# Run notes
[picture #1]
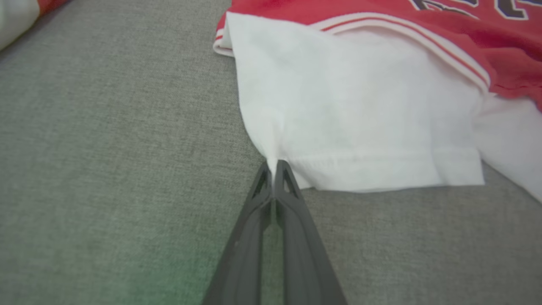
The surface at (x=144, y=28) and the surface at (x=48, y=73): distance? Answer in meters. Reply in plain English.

I get 0.061 meters.

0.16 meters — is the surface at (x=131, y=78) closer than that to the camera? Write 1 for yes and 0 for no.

1

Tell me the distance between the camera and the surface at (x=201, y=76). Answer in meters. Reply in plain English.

I'd estimate 0.116 meters.

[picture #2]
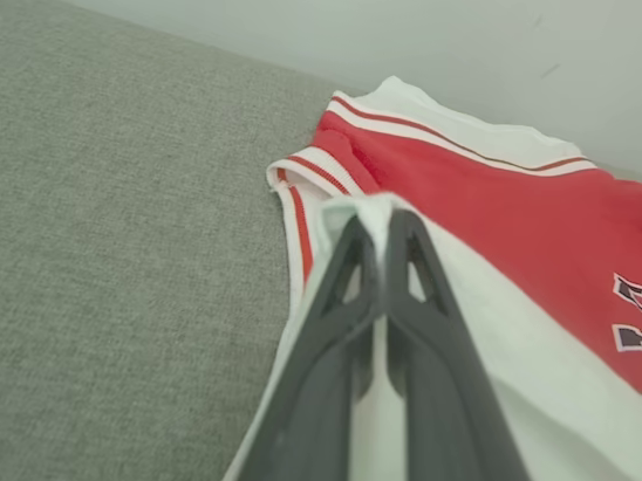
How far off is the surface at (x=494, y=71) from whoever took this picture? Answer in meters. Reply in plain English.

The surface at (x=494, y=71) sits about 0.475 meters away.

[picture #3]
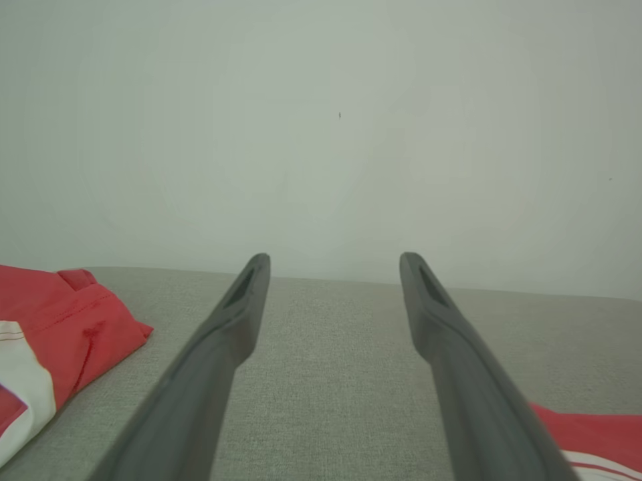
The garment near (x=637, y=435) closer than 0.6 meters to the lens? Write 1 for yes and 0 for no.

1

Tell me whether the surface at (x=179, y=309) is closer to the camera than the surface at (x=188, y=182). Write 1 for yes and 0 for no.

1

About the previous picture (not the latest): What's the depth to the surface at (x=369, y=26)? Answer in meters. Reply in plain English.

0.456 meters or so.

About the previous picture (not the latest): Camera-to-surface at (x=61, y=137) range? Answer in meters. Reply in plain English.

Maybe 0.215 meters.

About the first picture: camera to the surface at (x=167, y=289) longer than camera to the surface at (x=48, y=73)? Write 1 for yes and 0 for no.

0

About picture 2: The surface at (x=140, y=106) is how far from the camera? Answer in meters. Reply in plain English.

Its depth is about 0.245 meters.

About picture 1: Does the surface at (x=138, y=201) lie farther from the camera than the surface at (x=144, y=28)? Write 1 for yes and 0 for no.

0

